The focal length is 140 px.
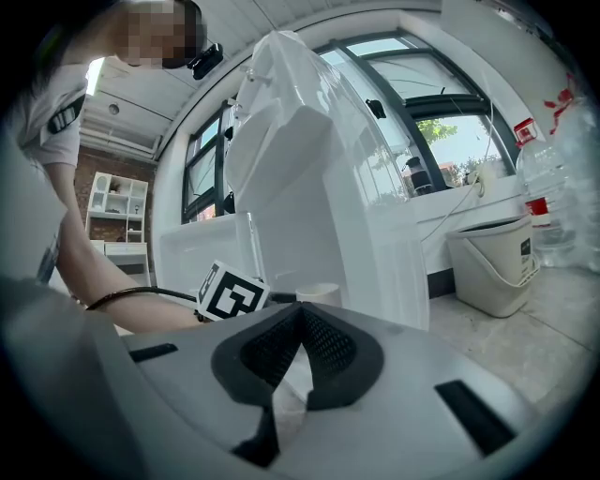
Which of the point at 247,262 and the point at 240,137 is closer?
the point at 240,137

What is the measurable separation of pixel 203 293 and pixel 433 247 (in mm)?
634

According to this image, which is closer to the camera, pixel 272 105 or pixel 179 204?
pixel 272 105

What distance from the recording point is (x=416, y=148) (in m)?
0.626

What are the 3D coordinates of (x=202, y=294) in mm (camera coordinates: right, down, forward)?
(-114, 69, 136)

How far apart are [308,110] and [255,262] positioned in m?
0.316

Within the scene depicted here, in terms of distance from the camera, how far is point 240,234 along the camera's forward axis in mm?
334

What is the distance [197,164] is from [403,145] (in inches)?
96.84

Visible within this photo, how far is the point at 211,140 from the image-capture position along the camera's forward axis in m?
1.532

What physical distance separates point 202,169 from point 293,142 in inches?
84.14

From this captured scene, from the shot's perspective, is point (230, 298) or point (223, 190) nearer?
point (230, 298)

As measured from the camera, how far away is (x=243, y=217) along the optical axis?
0.336 m

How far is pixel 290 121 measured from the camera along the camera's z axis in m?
0.121

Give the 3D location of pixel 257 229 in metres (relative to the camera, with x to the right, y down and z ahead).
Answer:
(-0.109, -0.013, 0.333)

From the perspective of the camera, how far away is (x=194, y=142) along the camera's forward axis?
192.4cm

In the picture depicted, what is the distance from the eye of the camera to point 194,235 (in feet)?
1.134

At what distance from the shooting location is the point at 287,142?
0.488ft

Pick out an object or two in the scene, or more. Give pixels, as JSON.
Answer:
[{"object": "white bucket", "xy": [493, 261]}]
